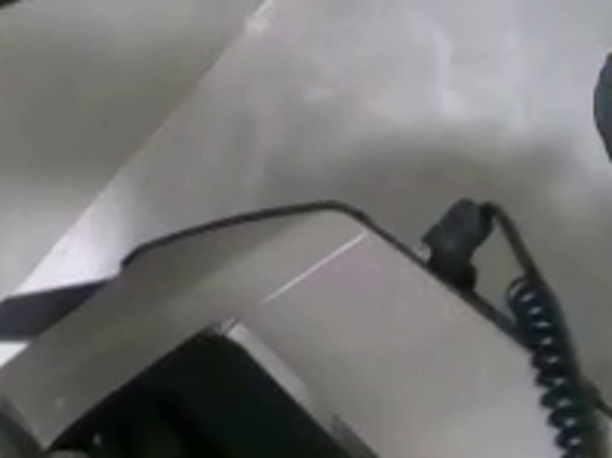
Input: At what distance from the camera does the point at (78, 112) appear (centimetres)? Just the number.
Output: 89.1
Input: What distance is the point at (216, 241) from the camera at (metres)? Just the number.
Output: 0.667
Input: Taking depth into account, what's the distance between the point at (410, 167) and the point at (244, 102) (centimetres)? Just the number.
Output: 18.0
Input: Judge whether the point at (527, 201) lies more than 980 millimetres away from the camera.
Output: no
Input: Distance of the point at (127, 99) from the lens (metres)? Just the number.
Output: 0.920
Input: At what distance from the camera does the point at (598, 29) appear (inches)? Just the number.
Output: 31.4
